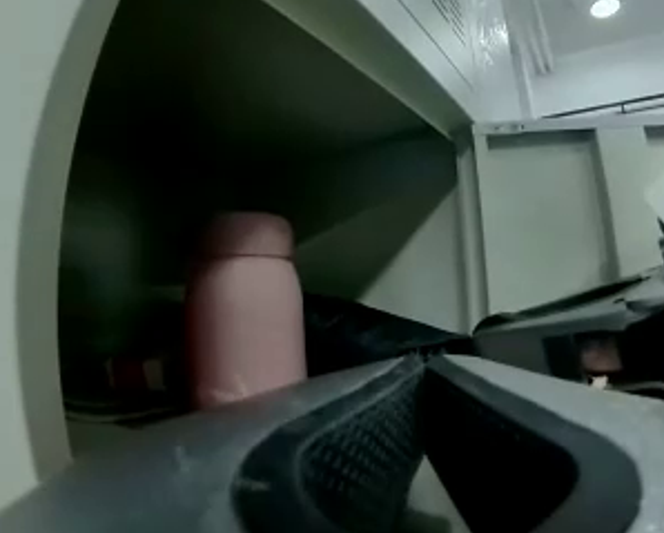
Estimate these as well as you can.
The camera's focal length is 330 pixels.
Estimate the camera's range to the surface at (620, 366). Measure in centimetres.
9.8 cm
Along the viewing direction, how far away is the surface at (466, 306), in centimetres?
27.0 cm
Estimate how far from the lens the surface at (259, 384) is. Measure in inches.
7.8 in
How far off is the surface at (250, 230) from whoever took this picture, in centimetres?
20.6 cm
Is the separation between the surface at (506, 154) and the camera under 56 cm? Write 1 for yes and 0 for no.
1
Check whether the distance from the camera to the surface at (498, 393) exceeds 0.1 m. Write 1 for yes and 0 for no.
0
